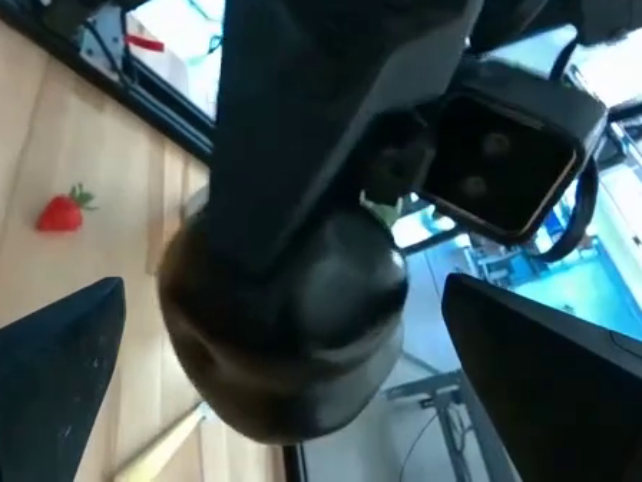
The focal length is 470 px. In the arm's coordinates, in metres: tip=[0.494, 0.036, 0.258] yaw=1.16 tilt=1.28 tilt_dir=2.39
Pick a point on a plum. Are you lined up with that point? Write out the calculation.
Plum: at (283, 310)
Going straight down, the gripper lands at: (298, 300)
Gap right in the picture ≈ -0.016 m
Gap up in the picture ≈ -0.013 m
Picture right, in the arm's axes = (cos(yaw), sin(yaw)) = (cos(1.16), sin(1.16)) = (0.399, 0.917)
Picture up, in the arm's axes = (-sin(yaw), cos(yaw)) = (-0.917, 0.399)
Move = gap right × picture right + gap up × picture up = -0.016 × (0.399, 0.917) + (-0.013) × (-0.917, 0.399) = (0.006, -0.020) m
Goal = tip + move = (0.494, 0.036) + (0.006, -0.020) = (0.500, 0.016) m
Distance to move = √(0.006² + (-0.020)²) = 0.021 m
Lined up (within 0.02 m)? 0.021 ≥ 0.02, so no
